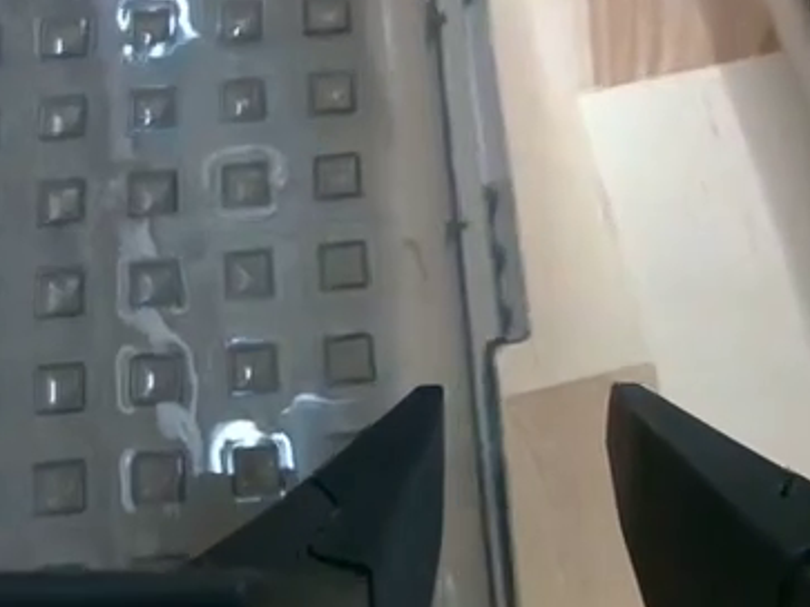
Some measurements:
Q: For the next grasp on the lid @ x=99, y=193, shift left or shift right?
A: To grasp the lid @ x=99, y=193, the jaws have to slide left.
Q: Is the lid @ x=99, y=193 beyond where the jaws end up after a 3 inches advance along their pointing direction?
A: Nope.
